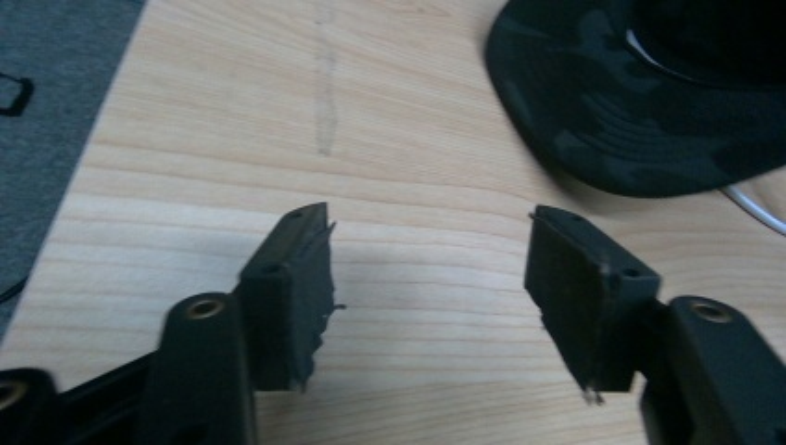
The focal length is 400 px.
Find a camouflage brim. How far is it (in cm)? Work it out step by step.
Position in the image: (653, 134)
Opposite edges: (487, 37), (759, 173)
Size in the image = √((759 - 487)² + (173 - 37)²) = 304 px
Real size ≈ 16.0 cm
Distance = focal length × real size / size in the image = 400 × 16.0 / 304 = 21.1 cm
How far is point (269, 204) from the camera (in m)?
0.145
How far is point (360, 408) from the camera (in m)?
0.119
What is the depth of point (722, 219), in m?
0.245
